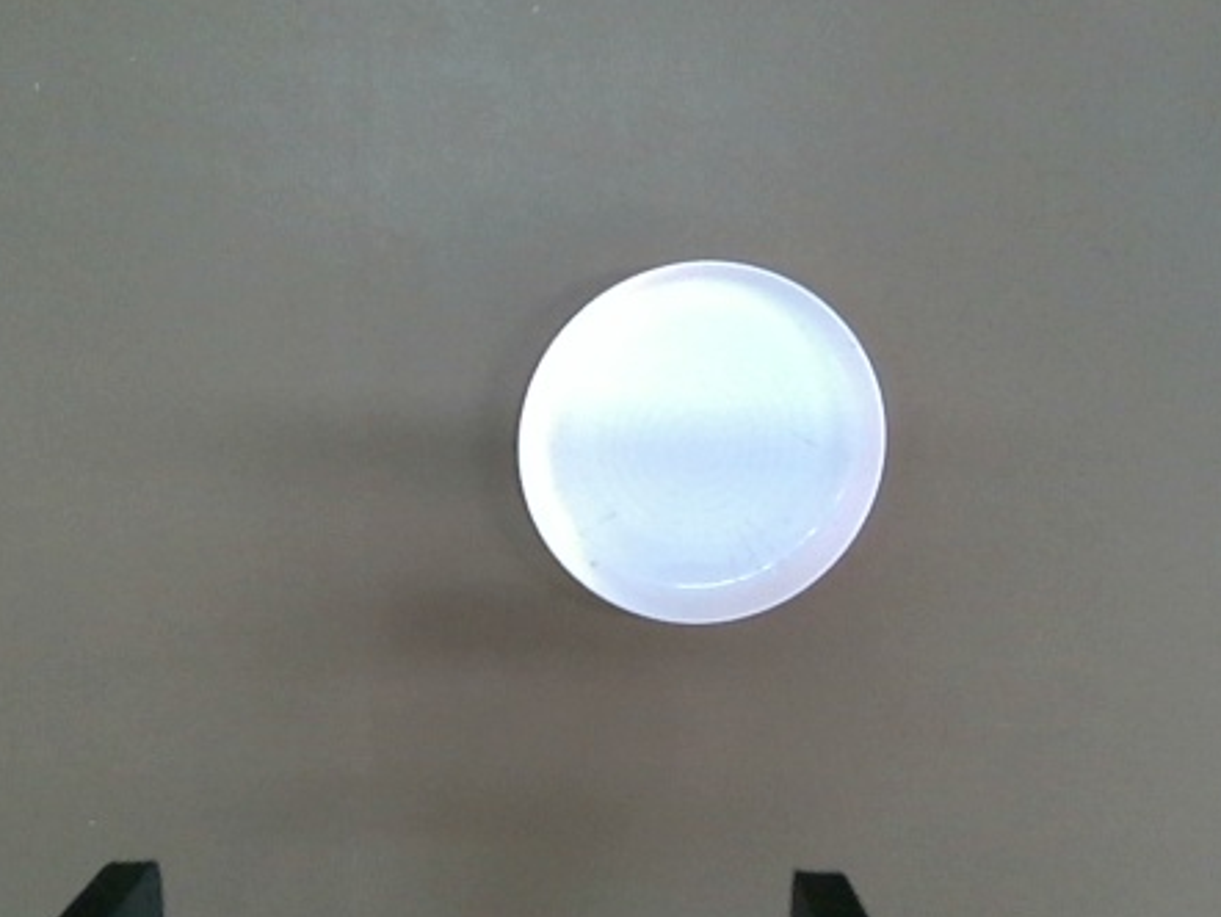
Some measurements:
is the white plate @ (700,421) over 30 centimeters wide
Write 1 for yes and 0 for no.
0
